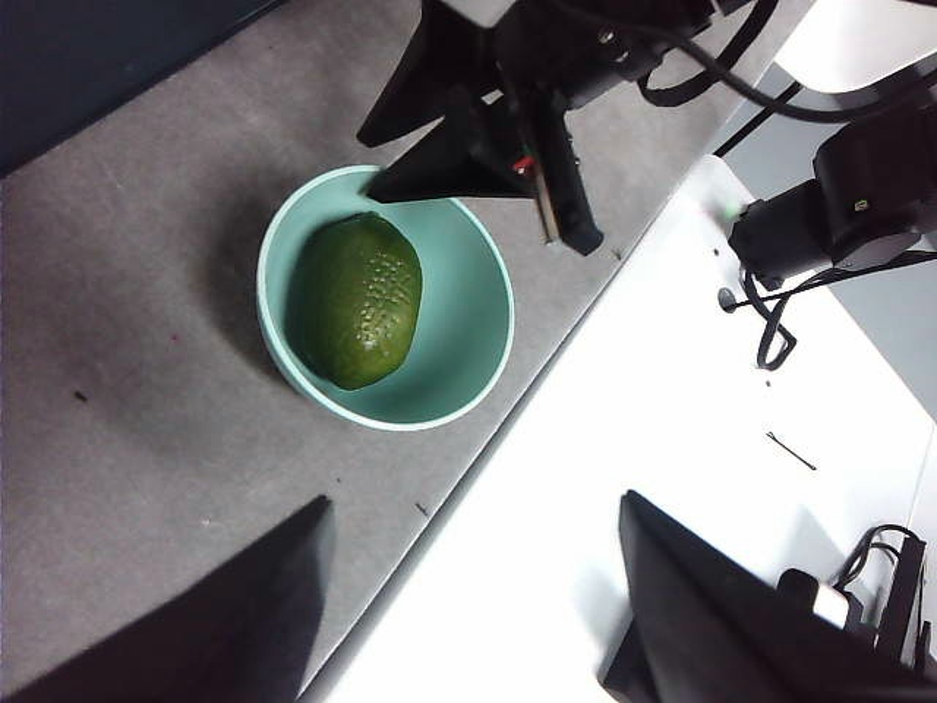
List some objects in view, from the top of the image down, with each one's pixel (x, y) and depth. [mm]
1. green avocado: [359, 283]; 284 mm
2. mint green bowl: [461, 347]; 328 mm

